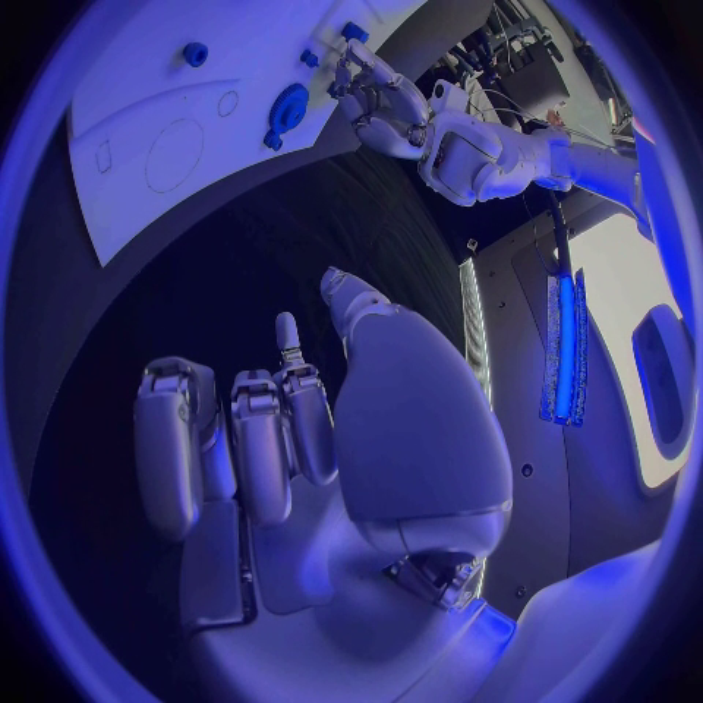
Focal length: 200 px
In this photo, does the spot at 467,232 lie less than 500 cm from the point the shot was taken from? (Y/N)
Y
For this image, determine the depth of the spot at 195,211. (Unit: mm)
202 mm
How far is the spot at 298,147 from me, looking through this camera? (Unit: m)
0.289 m
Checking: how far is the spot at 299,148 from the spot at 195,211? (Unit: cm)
21.9 cm
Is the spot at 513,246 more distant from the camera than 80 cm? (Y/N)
Y
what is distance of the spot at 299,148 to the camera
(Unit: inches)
11.7 in
